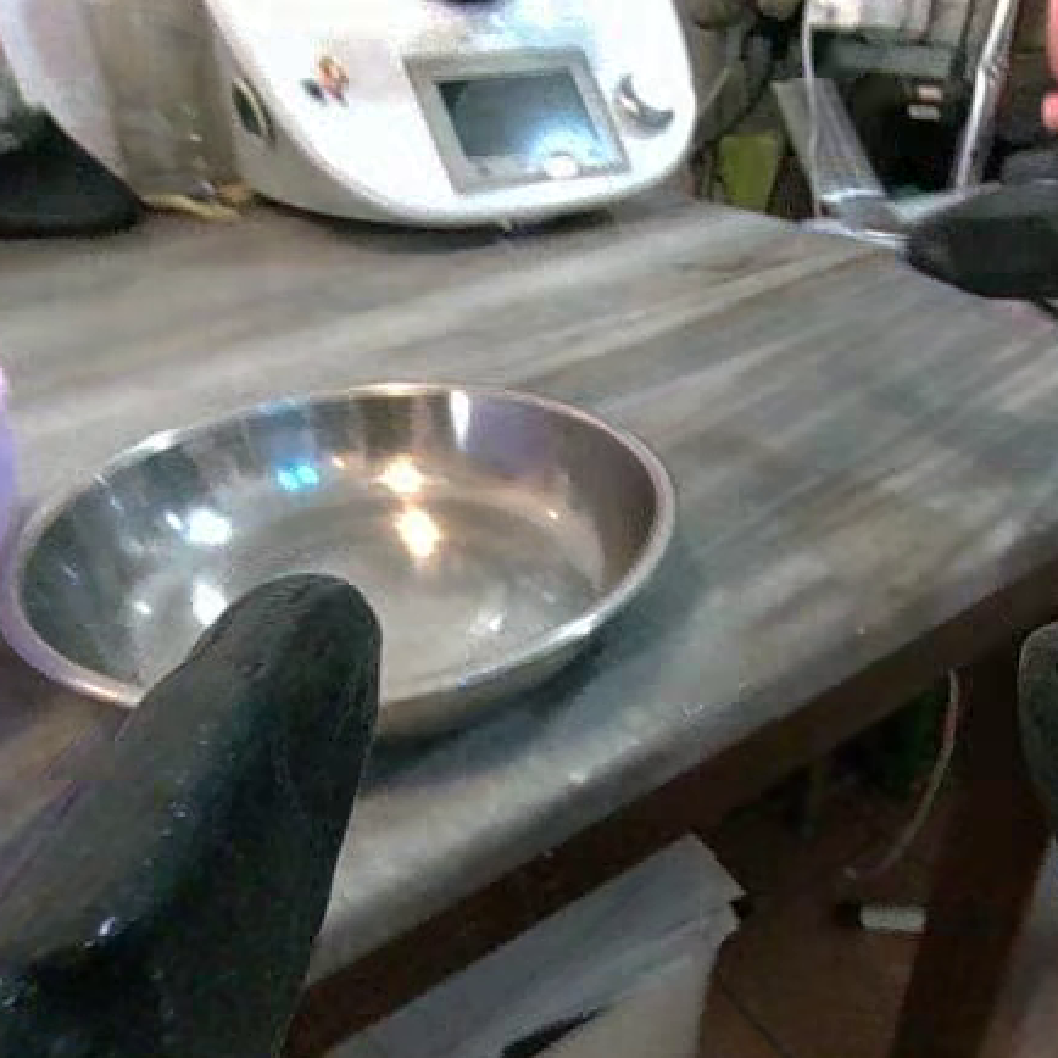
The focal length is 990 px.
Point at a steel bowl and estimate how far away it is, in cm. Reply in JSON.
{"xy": [500, 522], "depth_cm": 28.7}
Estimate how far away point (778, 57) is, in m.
0.815
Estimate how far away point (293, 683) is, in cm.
7.8
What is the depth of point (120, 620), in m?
0.235
